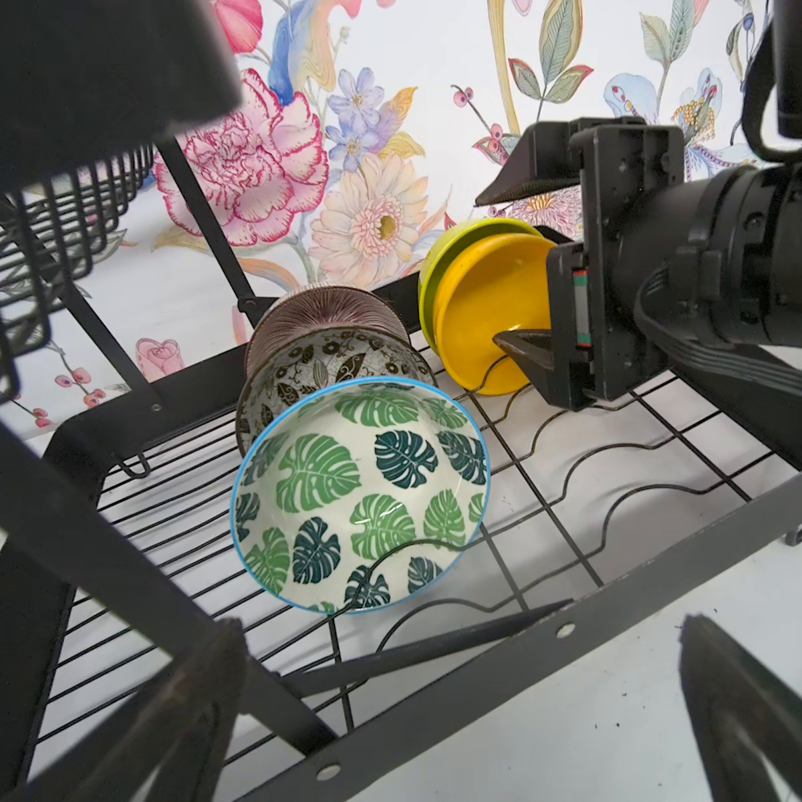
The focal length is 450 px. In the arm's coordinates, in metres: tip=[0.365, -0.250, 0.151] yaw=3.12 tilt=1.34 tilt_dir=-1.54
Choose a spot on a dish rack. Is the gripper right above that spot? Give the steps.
Dish rack: pixel (661, 572)
Going straight down, the gripper lands at: (527, 801)
Gap right in the image ~ 0.066 m
Gap up in the image ~ 0.052 m
Image right, in the arm's axes = (cos(yaw), sin(yaw)) = (cos(3.12), sin(3.12)) = (-1.000, 0.022)
Image up, in the arm's axes = (-sin(yaw), cos(yaw)) = (-0.022, -1.000)
Move = gap right * image right + gap up * image up = 0.066 * (-1.000, 0.022) + 0.052 * (-0.022, -1.000) = (-0.067, -0.051) m
New position = tip + move = (0.365, -0.250) + (-0.067, -0.051) = (0.298, -0.301) m
Length of the move = sqrt((-0.067)**2 + (-0.051)**2) = 0.084 m
Lined up (within 0.02 m)? 0.084 >= 0.02, so no
